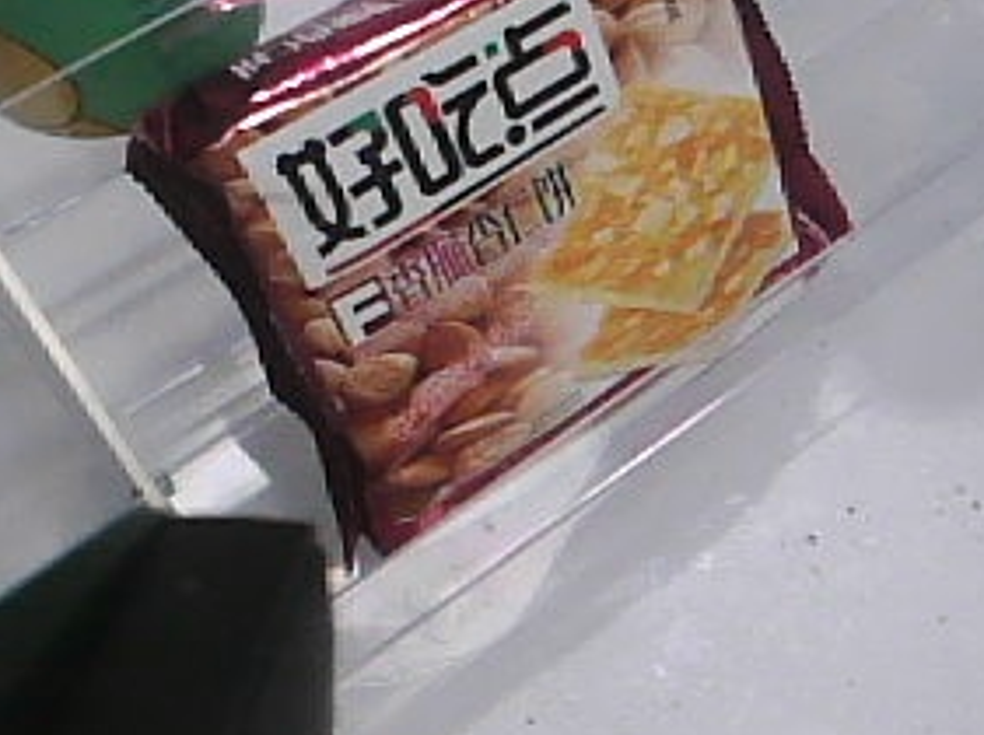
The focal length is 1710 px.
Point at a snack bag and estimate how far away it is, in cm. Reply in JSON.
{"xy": [495, 194], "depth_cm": 36.1}
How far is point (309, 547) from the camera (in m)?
0.11
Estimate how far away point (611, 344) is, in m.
0.40
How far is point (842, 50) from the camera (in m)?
0.51
